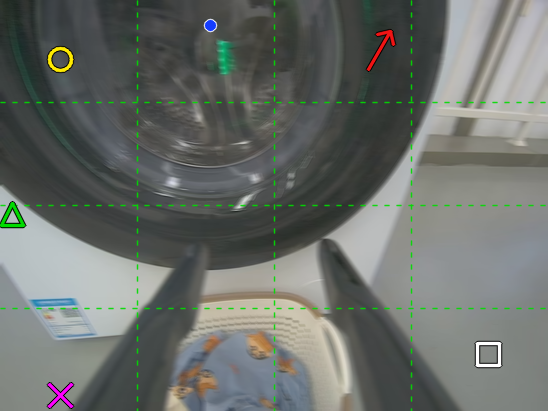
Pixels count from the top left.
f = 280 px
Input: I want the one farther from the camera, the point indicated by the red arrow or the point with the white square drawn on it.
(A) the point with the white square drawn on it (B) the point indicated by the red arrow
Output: A
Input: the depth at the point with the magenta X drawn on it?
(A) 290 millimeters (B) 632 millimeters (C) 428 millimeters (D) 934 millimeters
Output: C
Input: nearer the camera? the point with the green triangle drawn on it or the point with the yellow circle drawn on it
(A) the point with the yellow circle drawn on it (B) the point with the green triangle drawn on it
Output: A
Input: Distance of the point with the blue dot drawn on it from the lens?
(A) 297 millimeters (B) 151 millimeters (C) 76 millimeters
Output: A
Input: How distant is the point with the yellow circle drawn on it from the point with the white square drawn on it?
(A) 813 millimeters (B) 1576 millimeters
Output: A
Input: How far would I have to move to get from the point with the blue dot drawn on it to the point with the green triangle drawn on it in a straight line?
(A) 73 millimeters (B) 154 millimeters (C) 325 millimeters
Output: C
